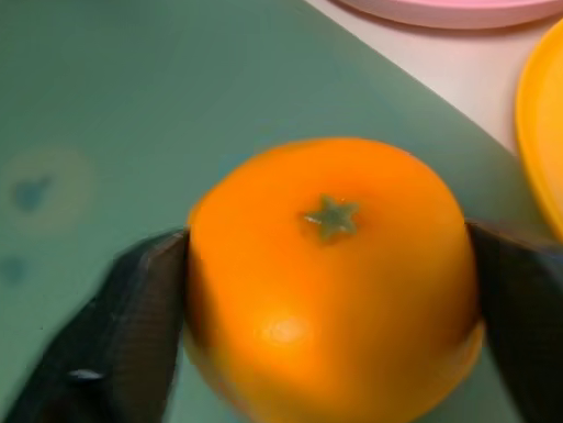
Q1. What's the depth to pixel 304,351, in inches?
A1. About 3.0 inches.

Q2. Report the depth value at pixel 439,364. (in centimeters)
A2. About 8.1 centimeters.

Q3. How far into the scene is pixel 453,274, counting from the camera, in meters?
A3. About 0.084 meters.

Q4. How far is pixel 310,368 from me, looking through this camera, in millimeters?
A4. About 76 millimeters.

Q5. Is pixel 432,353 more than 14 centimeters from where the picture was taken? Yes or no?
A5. No.

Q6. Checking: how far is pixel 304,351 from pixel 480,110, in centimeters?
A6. About 15.2 centimeters.

